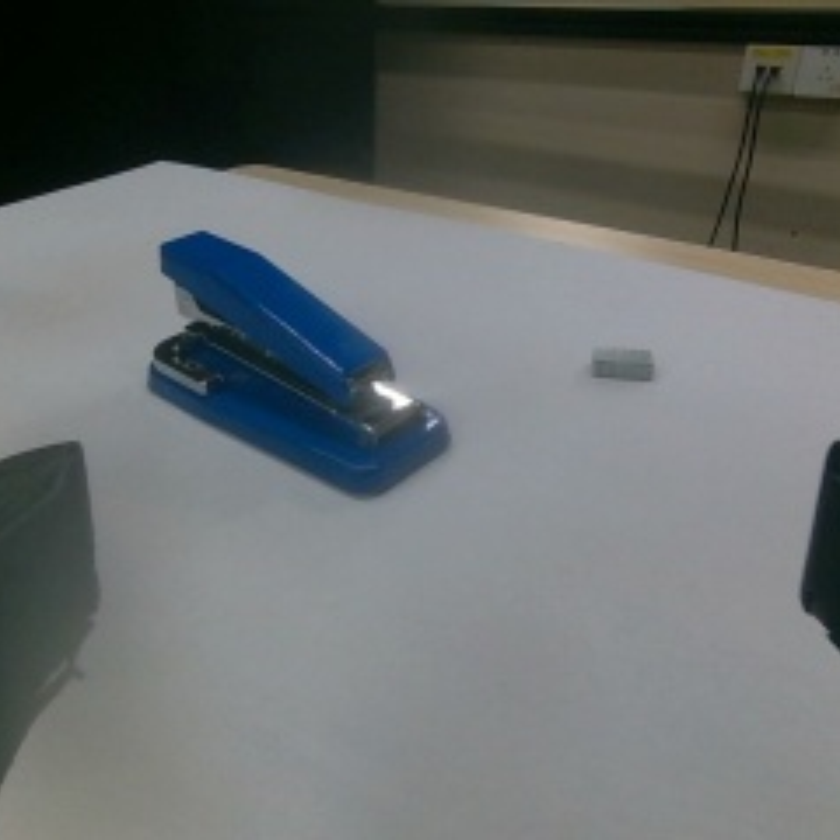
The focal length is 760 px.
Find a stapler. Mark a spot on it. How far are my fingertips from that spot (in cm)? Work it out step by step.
Where the fingertips would meet: pixel (440, 463), depth ≈ 11.2 cm
Stapler: pixel (271, 365), depth ≈ 28.8 cm
Forward = object depth − fingertip depth = 28.8 − 11.2 = 17.6 cm
Right of the fingertips ≈ -5.0 cm
Down from the fingertips ≈ -2.7 cm
Total distance = √(forward² + right² + down²) = √(17.6² + (-5.0)² + (-2.7)²) = 18.5 cm
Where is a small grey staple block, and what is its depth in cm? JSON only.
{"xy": [621, 362], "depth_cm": 31.4}
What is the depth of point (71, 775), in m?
0.173
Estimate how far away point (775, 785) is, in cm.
16.3
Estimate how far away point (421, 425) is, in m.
0.271
